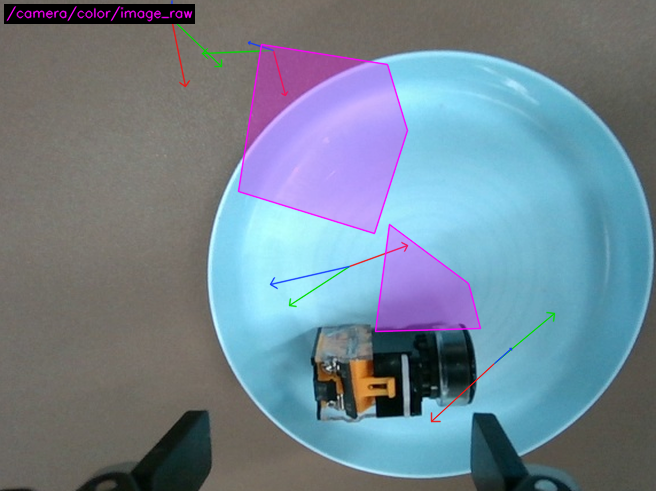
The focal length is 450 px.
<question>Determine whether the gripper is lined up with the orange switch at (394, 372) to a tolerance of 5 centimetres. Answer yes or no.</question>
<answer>Yes</answer>
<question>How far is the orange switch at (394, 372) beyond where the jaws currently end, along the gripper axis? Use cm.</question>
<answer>1.5 centimetres</answer>
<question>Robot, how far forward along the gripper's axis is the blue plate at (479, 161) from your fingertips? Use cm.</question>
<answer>3.5 centimetres</answer>
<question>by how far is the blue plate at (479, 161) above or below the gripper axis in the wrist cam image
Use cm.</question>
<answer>10.6 centimetres up</answer>
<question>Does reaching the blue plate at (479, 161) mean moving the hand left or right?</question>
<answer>Right</answer>
